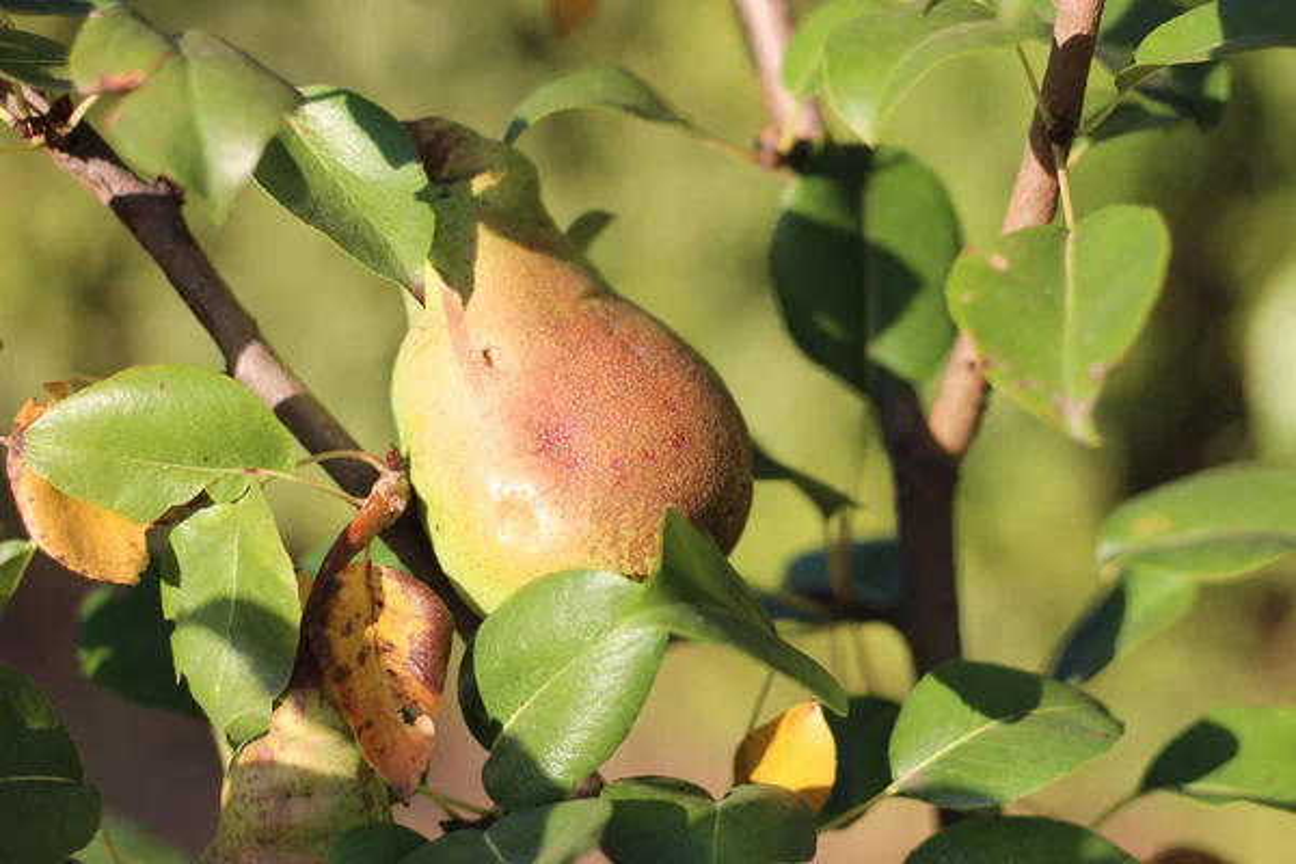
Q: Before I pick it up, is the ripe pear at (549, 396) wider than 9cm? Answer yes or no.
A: no
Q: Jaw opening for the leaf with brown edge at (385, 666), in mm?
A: 24mm
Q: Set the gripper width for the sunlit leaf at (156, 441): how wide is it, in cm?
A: 2.9cm
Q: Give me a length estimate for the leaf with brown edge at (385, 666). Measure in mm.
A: 46mm
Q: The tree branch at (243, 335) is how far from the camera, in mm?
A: 478mm
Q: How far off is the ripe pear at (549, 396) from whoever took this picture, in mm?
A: 455mm
